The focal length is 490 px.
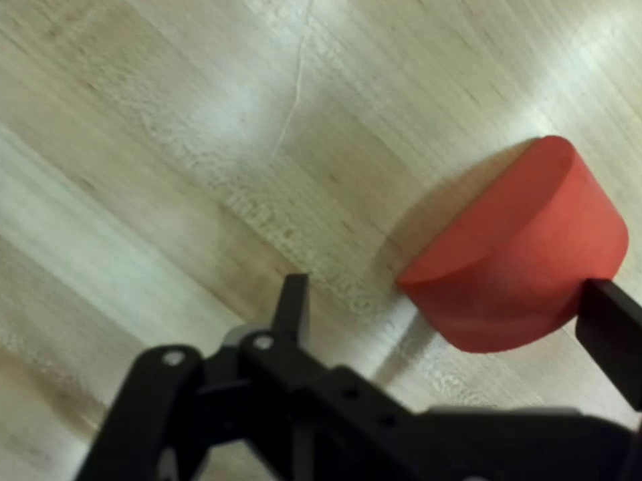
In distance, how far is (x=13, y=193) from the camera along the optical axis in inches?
6.50

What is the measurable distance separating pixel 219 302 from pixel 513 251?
10.2 centimetres

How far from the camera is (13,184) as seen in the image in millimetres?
165

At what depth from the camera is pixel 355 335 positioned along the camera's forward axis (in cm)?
18.8

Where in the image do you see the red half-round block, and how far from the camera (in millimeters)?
(521, 260), 146 millimeters

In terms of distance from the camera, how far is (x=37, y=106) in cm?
16.3

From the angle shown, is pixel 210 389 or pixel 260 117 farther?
pixel 260 117

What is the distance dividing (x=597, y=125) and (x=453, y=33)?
2.79 inches

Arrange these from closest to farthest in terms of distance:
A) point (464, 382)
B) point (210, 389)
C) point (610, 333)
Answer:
1. point (210, 389)
2. point (610, 333)
3. point (464, 382)

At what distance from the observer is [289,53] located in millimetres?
171

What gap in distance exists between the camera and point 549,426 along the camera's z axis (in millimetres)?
89

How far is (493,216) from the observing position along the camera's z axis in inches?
6.48

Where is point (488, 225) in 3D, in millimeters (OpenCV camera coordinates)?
(57, -5, 163)

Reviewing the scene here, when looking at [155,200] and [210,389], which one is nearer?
[210,389]

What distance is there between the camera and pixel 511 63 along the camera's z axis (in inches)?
7.22

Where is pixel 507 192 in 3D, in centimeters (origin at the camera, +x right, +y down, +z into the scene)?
(6.7, -1.7, 17.2)

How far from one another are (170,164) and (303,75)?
55 mm

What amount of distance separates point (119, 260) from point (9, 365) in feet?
0.164
